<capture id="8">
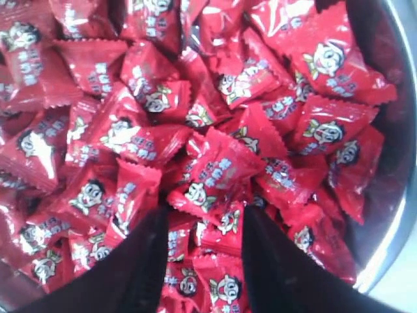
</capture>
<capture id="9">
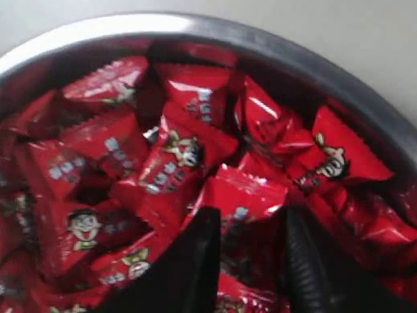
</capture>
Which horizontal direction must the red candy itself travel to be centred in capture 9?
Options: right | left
right

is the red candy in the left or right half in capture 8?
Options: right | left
right

